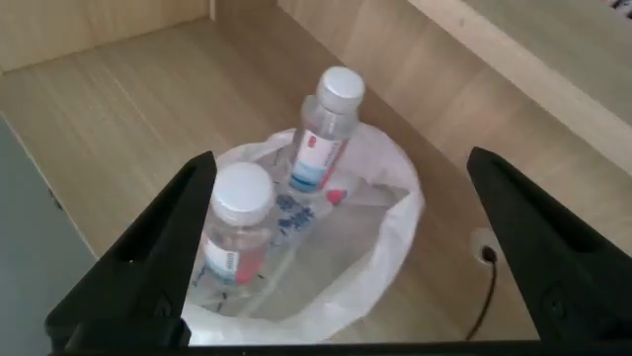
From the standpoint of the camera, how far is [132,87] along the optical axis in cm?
42.5

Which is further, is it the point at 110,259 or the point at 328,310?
the point at 328,310

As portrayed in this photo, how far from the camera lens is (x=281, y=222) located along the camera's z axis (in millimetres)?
404

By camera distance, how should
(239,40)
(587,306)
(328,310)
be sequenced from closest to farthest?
(587,306) → (328,310) → (239,40)

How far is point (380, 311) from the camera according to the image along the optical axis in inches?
14.25

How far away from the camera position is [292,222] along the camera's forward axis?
409 mm

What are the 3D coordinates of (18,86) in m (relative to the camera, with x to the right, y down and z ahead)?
(-0.352, -0.107, 0.382)

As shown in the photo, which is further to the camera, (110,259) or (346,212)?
(346,212)

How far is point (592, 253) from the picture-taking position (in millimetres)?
72

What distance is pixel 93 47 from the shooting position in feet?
1.503

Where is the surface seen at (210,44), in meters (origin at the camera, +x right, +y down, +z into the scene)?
(-0.160, -0.204, 0.501)

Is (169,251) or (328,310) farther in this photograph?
(328,310)

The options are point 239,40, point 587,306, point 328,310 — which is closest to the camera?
point 587,306

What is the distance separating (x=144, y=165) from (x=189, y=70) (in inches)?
6.57

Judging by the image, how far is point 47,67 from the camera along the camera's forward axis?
40.6cm

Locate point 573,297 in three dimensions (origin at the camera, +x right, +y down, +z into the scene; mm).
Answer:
(57, 26, 70)

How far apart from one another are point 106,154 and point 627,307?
0.431 metres

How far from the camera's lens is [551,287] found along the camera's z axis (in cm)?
7.6

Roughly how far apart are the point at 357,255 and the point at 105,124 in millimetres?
348

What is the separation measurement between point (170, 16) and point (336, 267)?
0.445 metres

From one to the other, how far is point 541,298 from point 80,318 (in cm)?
10.3

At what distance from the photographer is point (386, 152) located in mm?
441
